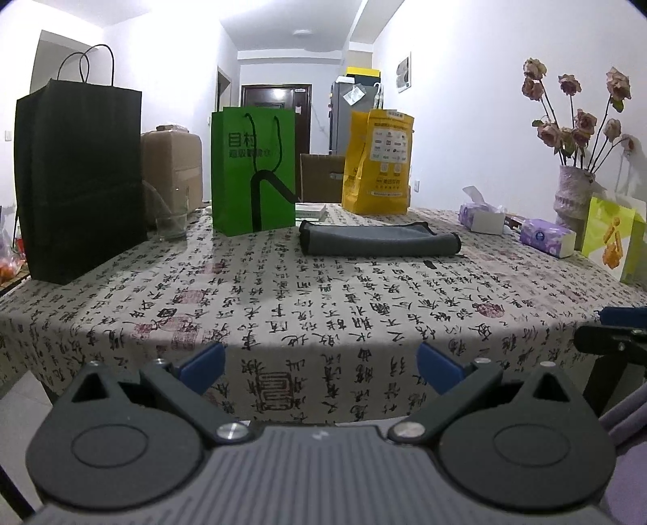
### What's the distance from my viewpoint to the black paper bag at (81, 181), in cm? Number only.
35.5

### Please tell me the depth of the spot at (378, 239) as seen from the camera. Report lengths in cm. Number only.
50.8

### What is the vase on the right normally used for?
It is normally used for holding and displaying flowers.

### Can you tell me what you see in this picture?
A table covered with a cloth printed with Chinese characters holds black, green and yellow bags, a dark rolled item, tissue packs and a vase of dried flowers, with an open gripper in front.

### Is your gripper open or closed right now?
It is open.

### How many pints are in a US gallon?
Eight pints

